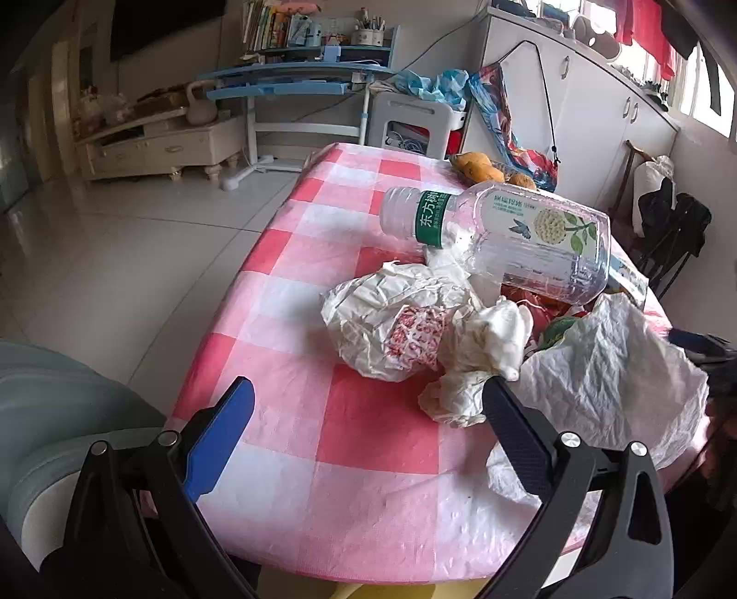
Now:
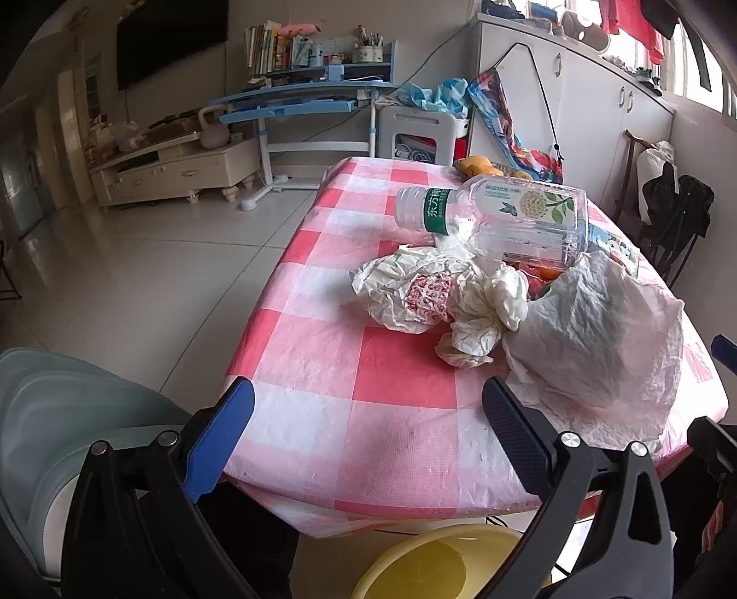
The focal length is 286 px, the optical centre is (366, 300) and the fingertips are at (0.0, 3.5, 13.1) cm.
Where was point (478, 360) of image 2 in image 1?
[469, 420]
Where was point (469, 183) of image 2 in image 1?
[475, 190]
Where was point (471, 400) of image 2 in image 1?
[456, 462]
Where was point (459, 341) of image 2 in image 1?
[449, 399]
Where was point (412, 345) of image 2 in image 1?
[390, 392]
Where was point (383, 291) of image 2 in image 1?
[358, 328]
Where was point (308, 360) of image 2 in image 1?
[266, 404]
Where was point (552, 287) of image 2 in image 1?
[566, 336]
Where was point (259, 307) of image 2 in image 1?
[212, 328]
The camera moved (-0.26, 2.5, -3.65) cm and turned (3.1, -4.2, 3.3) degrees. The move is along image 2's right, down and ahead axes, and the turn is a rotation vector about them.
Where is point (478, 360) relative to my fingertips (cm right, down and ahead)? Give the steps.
In image 1: (469, 420)
Lens distortion: too large to triangulate
Depth by eye ≈ 15.1 cm
Right of the camera ≈ 6.3 cm
Down from the camera ≈ 3.4 cm
From the fingertips = (right, down, depth) - fingertips = (6.3, 3.4, 15.1) - (0.0, 3.5, 13.1) = (6.3, -0.1, 2.0) cm
Would closing now pinch that exact spot? no
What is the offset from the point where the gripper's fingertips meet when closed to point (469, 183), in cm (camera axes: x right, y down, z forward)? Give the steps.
In image 1: (475, 190)
Lens distortion: too large to triangulate
Depth by eye ≈ 19.6 cm
Right of the camera ≈ 7.9 cm
Down from the camera ≈ -9.0 cm
From the fingertips = (right, down, depth) - fingertips = (7.9, -9.0, 19.6) - (0.0, 3.5, 13.1) = (7.9, -12.5, 6.5) cm
Would closing now pinch that exact spot? no
